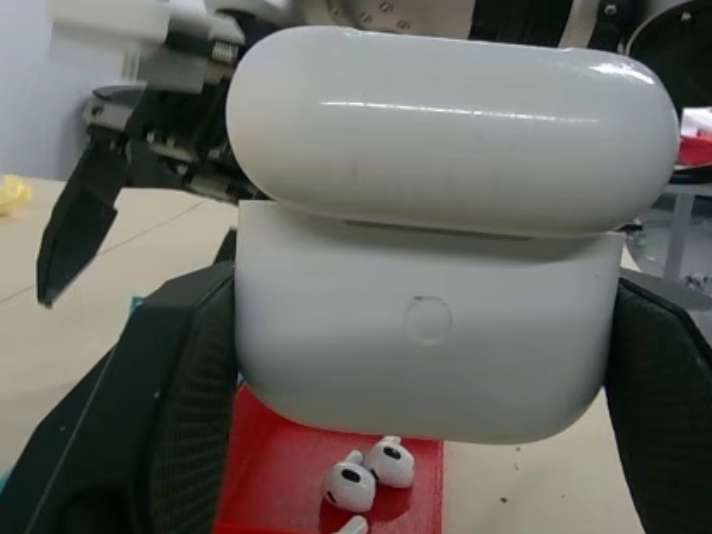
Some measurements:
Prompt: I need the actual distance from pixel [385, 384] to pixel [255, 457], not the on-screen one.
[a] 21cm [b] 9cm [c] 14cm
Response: [a]

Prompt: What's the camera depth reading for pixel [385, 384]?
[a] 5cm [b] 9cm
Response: [b]

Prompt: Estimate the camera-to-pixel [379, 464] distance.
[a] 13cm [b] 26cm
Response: [b]

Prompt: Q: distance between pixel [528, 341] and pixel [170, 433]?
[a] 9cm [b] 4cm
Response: [b]

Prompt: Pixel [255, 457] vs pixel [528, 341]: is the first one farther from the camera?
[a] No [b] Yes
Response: [b]

